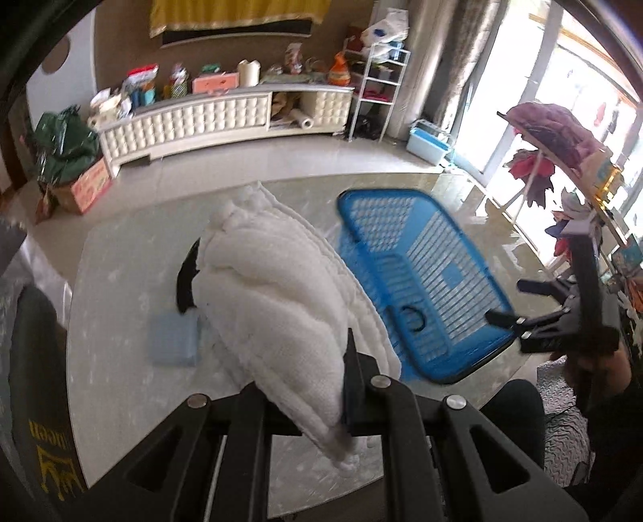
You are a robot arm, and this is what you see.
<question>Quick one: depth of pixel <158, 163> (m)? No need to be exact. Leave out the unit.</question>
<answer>1.21</answer>
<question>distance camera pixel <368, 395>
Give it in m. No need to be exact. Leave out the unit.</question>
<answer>0.07</answer>
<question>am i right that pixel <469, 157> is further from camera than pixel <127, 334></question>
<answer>yes</answer>
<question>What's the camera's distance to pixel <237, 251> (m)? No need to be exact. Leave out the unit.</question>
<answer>0.09</answer>
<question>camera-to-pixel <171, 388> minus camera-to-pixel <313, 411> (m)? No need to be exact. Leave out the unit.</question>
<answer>0.18</answer>
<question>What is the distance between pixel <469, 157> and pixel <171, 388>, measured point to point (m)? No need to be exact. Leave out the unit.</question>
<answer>2.41</answer>
